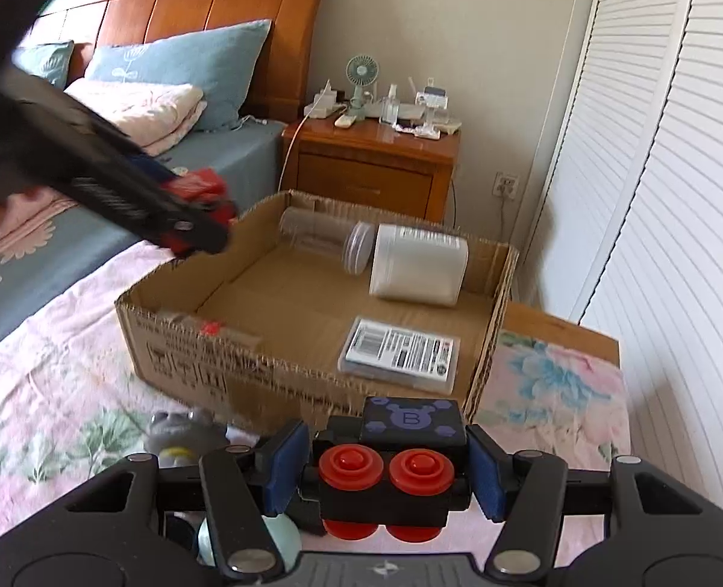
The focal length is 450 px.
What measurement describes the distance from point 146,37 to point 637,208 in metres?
1.580

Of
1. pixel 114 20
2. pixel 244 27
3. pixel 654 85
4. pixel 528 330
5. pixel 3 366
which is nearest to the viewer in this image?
pixel 3 366

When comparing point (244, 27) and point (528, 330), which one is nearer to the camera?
point (528, 330)

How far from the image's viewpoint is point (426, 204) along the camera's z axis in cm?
120.2

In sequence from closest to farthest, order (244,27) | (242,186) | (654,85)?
(654,85), (242,186), (244,27)

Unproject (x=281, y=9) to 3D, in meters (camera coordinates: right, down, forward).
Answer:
(-0.259, -0.885, 1.177)

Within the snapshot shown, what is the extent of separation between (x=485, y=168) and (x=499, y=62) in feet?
1.267

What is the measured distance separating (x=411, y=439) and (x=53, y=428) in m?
0.301

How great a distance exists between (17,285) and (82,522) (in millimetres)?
689

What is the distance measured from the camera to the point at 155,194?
0.558ft

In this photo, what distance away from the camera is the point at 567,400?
34.7 cm

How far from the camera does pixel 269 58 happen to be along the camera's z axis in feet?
4.067

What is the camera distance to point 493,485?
0.091 m

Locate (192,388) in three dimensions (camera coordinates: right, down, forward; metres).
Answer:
(-0.119, 0.065, 0.294)

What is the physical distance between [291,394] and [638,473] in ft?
0.685

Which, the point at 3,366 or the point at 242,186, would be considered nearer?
the point at 3,366

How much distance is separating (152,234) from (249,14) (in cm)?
136.7

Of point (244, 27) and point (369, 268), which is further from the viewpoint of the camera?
point (244, 27)

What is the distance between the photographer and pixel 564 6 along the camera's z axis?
43.80 inches

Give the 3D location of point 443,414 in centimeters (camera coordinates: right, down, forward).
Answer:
(2.4, 3.6, 13.0)

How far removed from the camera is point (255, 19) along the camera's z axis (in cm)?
120.3

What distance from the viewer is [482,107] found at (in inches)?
54.31

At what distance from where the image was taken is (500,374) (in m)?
0.370
